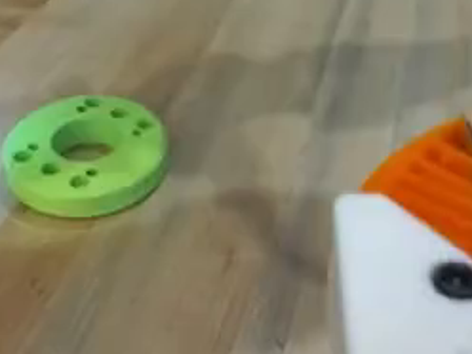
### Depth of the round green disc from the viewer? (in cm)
40.6 centimeters.

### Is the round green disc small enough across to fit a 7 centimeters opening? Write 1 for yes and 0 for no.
0

